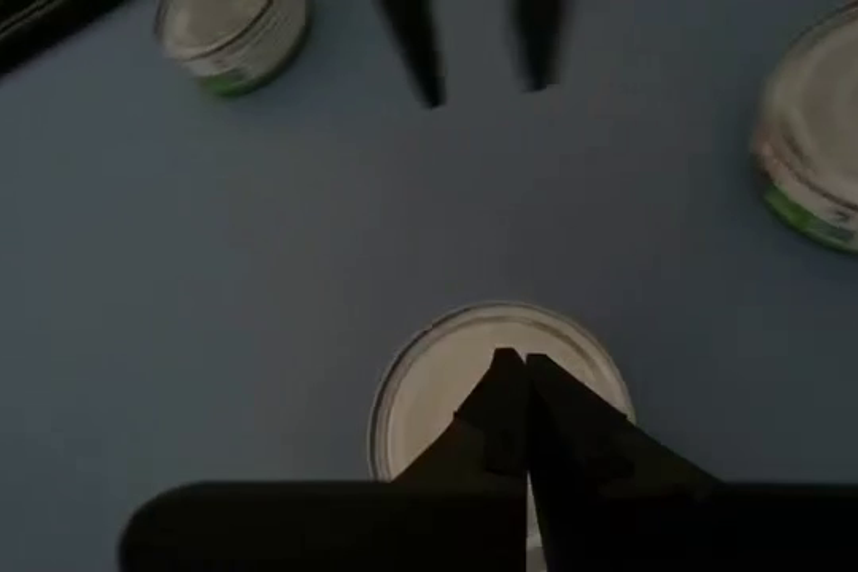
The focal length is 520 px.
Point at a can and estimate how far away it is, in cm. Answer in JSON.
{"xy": [234, 38], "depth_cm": 27.3}
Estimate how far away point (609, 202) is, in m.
0.21
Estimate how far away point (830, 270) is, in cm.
17.9
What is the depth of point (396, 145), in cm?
25.5
